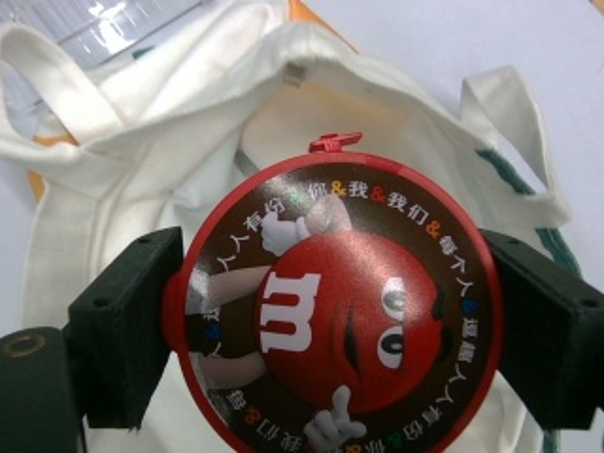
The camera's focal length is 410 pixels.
Find a white cloth bag and give the pixel.
Answer:
<125, 170>
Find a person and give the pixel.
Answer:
I can't tell, because I don't see any person.
